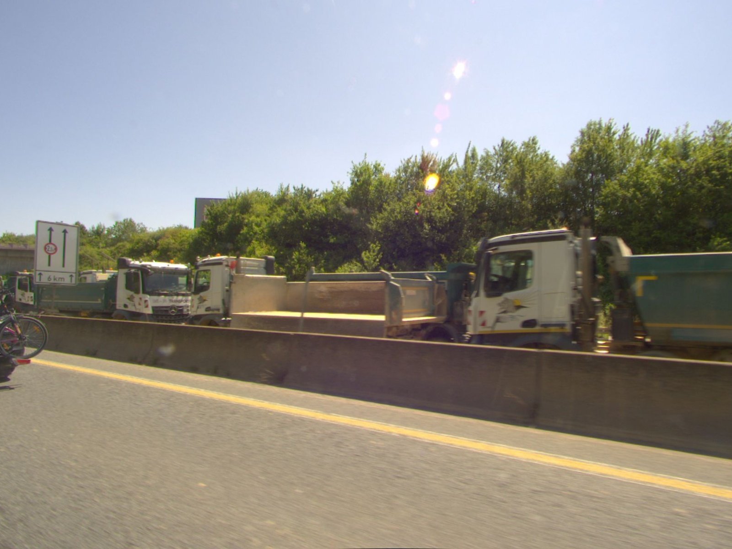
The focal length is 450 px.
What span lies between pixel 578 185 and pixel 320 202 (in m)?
25.3

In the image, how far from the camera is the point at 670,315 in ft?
21.6

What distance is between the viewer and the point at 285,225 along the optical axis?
45.1 m

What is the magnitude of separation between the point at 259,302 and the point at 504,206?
85.4 feet

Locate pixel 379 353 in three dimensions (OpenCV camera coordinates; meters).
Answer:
(0.20, 1.10, 6.45)

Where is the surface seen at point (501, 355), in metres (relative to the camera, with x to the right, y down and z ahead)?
(1.66, 0.95, 5.40)

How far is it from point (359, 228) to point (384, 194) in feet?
15.1

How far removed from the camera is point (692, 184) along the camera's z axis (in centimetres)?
2607

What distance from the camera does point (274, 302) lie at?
52.1 ft

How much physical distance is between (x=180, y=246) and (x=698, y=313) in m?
64.5

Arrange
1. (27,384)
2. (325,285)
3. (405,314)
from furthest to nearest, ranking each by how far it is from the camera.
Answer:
(325,285), (405,314), (27,384)

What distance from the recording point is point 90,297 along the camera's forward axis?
19.4 metres

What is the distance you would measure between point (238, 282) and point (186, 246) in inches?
1811

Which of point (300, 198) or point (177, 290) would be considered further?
point (300, 198)

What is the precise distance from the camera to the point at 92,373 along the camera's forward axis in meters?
8.38

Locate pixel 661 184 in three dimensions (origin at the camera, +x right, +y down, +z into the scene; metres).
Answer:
(18.25, -5.38, 26.82)

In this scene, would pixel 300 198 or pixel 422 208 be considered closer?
pixel 422 208

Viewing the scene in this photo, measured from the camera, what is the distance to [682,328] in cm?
655

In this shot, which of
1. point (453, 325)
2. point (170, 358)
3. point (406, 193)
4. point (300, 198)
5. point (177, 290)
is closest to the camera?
point (170, 358)

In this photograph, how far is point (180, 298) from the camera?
18408 millimetres

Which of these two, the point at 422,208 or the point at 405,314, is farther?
the point at 422,208

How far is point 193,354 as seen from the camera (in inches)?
351

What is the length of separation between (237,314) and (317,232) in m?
28.3
